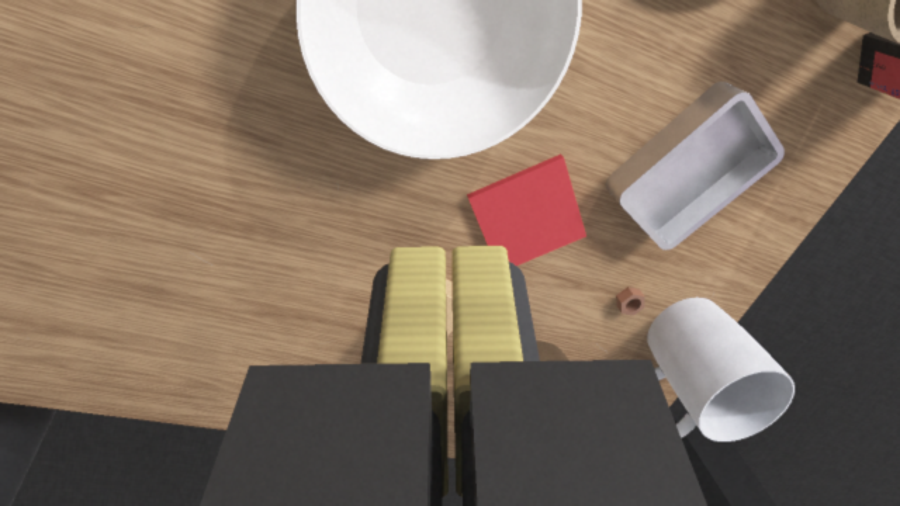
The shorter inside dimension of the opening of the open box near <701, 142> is 0.06 m.
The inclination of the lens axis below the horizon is 55 deg.
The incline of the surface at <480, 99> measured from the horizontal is 37 deg.
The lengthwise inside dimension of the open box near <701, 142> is 0.09 m.
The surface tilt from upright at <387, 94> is 56 deg.
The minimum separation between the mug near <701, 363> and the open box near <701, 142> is 0.08 m.
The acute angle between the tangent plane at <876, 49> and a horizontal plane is 90 deg.
